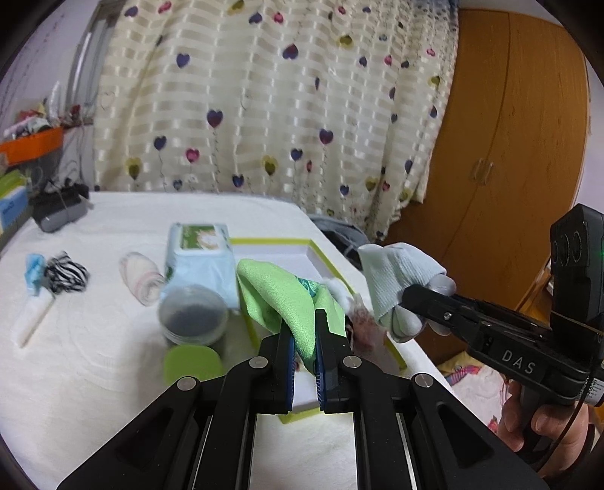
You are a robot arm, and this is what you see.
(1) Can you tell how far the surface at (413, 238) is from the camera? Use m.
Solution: 1.013
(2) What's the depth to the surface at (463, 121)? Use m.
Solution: 0.695
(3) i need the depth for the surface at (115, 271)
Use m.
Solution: 0.268
